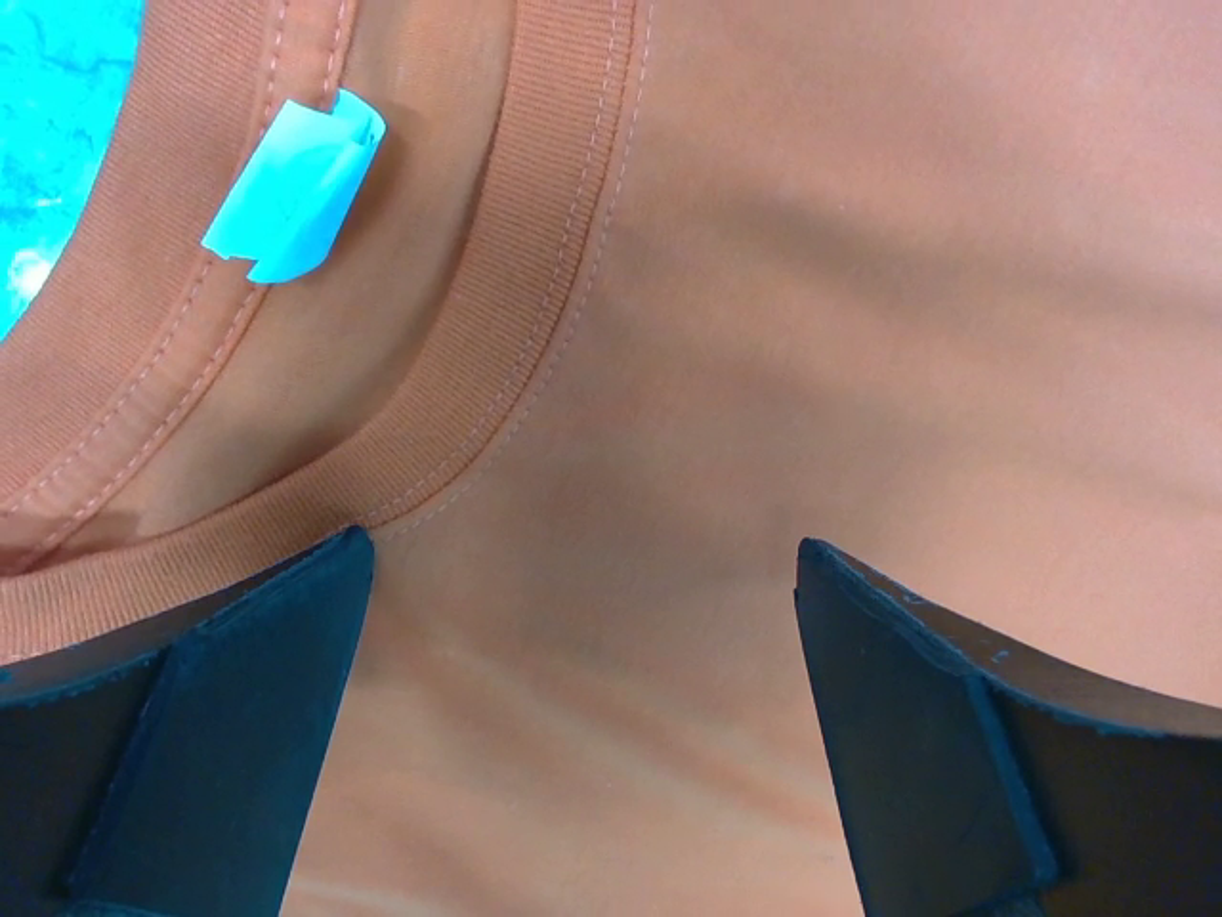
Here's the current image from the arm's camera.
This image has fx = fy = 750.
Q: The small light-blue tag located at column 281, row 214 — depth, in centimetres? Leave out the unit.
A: 11
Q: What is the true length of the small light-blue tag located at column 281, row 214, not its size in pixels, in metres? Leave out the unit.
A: 0.04
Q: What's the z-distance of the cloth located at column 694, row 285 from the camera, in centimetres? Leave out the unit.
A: 15
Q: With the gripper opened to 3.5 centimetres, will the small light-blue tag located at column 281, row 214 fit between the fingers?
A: Yes
